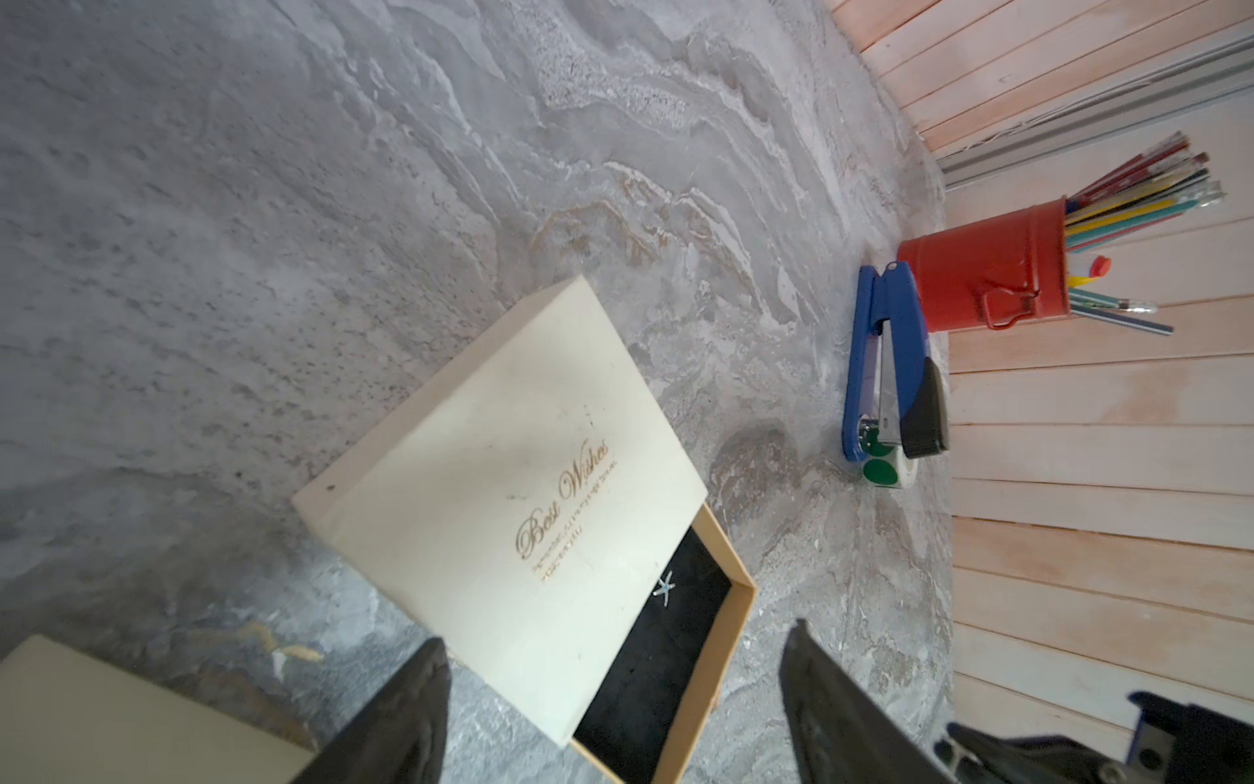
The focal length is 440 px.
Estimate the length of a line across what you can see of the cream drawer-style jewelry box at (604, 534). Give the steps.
Real size ≈ 9.2 cm
Endpoints: (460, 660), (690, 461)
Apparent size = √((690 - 460)² + (660 - 461)²) = 304 px
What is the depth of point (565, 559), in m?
0.126
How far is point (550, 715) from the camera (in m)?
0.121
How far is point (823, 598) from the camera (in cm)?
30.9
